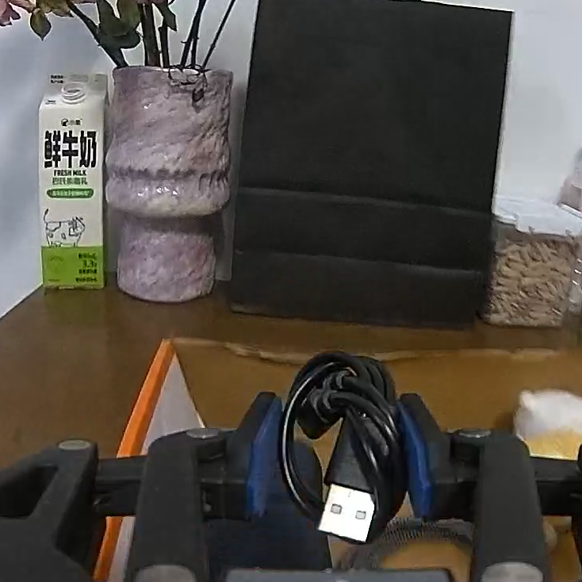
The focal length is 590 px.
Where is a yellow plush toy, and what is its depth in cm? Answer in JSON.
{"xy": [568, 429], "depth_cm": 32.2}
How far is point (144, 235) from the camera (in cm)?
59.3
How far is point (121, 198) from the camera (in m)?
0.567
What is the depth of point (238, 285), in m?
0.600
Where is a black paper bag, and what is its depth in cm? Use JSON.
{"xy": [373, 159], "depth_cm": 57.6}
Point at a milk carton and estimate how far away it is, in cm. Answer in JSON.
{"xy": [74, 181], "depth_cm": 58.7}
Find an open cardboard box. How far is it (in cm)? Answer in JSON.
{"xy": [151, 393], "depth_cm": 29.1}
